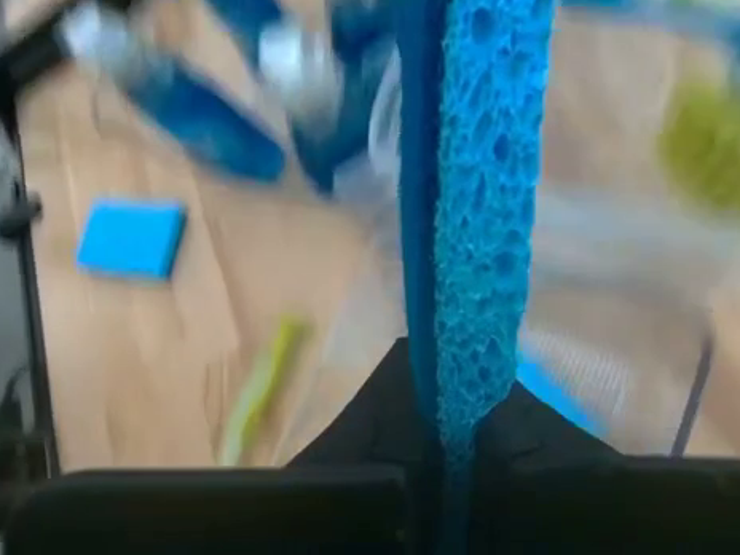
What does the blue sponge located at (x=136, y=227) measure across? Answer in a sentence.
I'd put it at 0.068 m.

